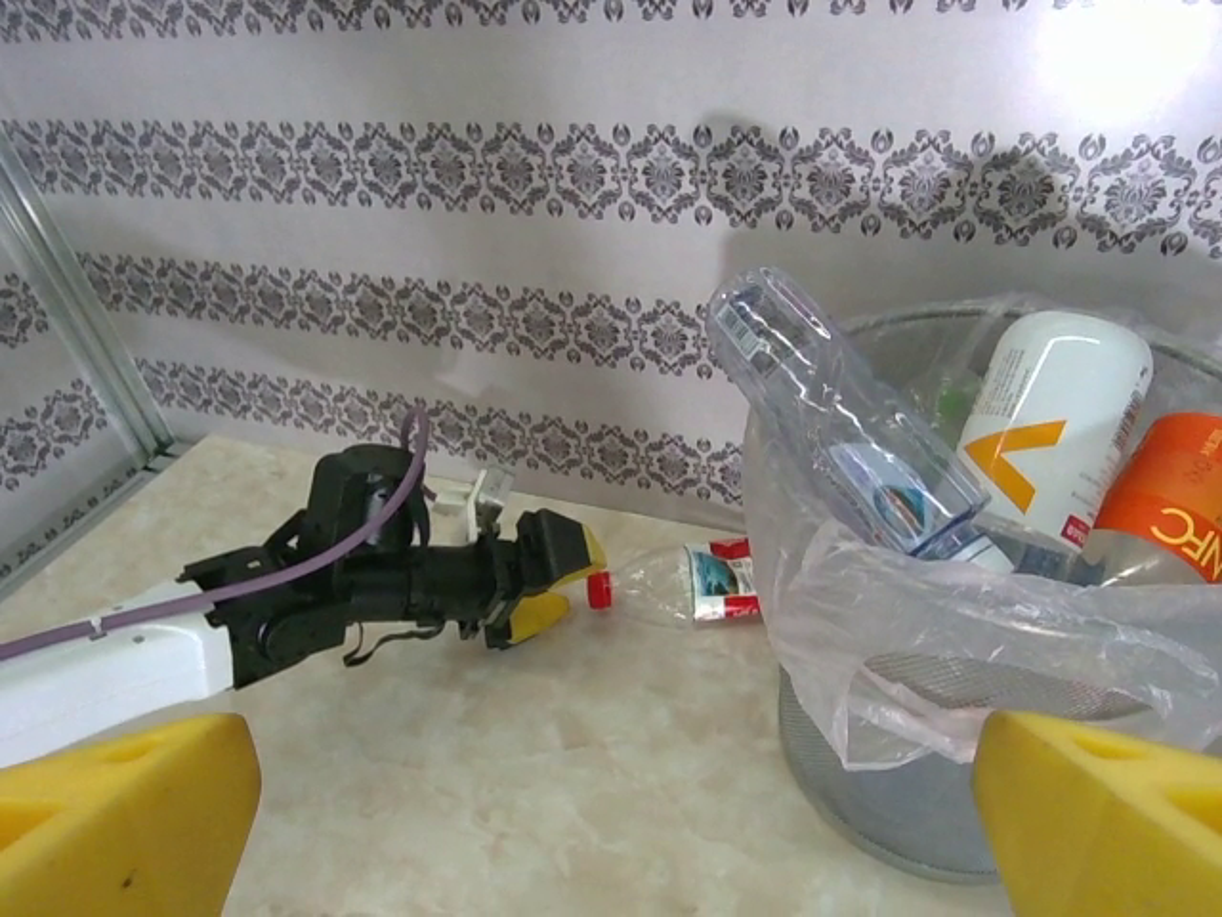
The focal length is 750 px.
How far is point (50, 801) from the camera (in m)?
0.07
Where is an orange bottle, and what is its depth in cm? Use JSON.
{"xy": [1156, 535], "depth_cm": 33.6}
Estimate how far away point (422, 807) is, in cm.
53.8
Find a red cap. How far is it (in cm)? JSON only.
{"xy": [600, 597], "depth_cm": 64.1}
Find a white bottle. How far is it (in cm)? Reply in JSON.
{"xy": [1066, 381], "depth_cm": 33.3}
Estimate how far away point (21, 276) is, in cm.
79.6
